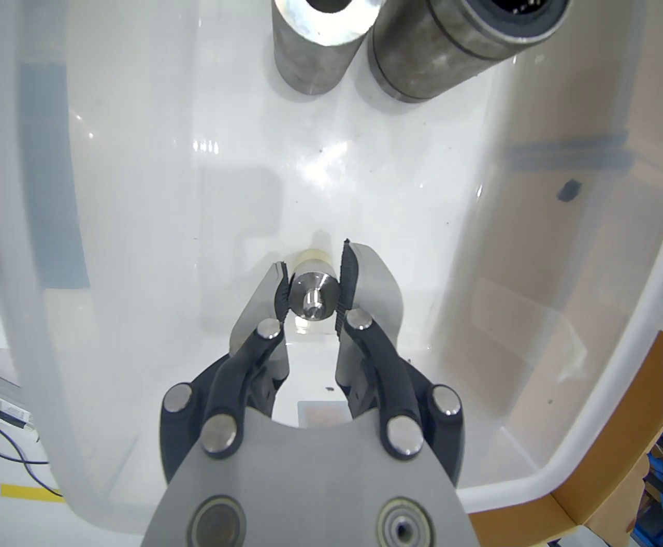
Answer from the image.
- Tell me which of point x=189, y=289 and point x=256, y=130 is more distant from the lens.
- Point x=189, y=289
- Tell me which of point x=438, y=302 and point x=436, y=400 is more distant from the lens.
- Point x=438, y=302
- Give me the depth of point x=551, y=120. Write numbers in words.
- Four inches
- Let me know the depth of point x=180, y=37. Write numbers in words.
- Four inches
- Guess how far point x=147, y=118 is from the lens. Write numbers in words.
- Five inches
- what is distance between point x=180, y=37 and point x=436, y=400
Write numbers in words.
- Seven inches
